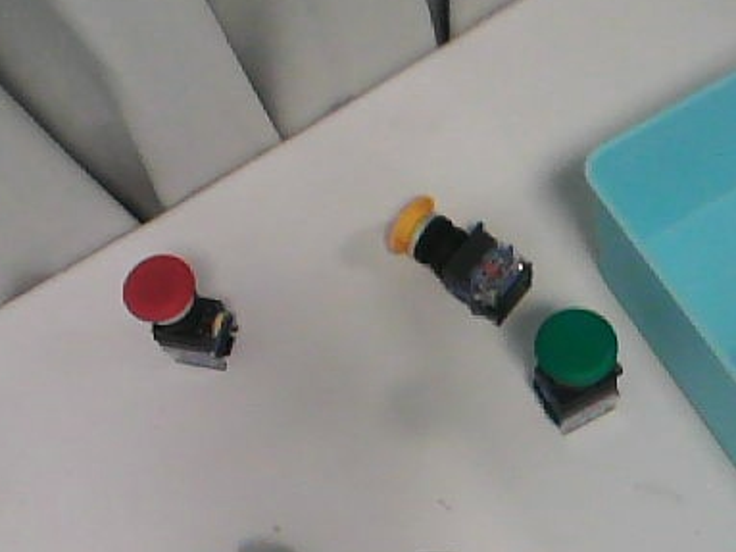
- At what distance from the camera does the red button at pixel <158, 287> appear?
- I'd estimate 485 millimeters.
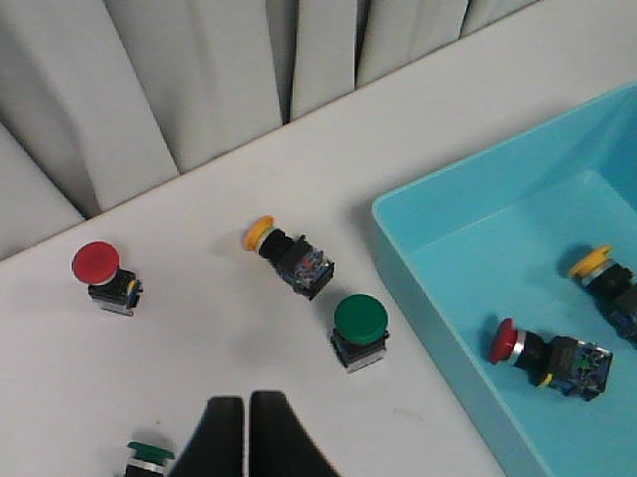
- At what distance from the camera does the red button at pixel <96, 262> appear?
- I'd estimate 494 millimeters.
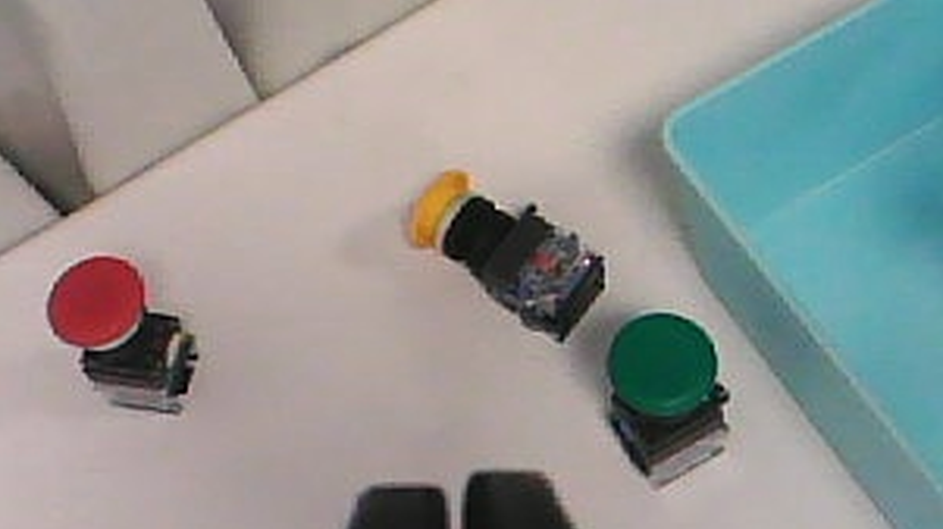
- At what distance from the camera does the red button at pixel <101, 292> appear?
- I'd estimate 581 millimeters.
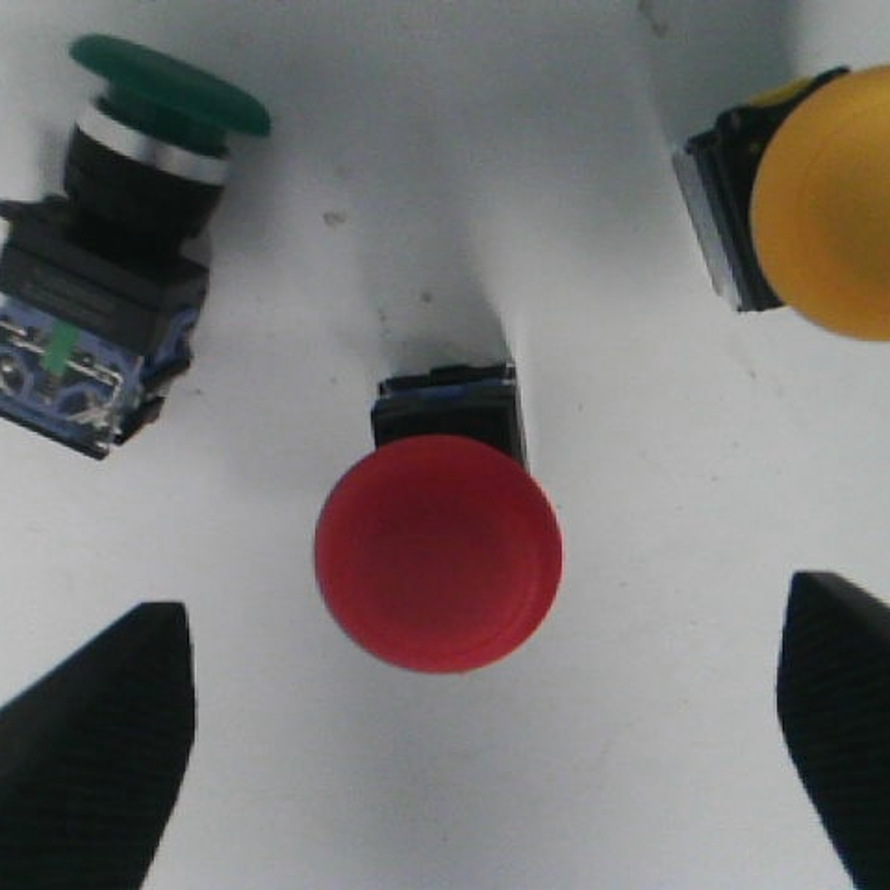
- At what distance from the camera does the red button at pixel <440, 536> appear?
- I'd estimate 136 millimeters.
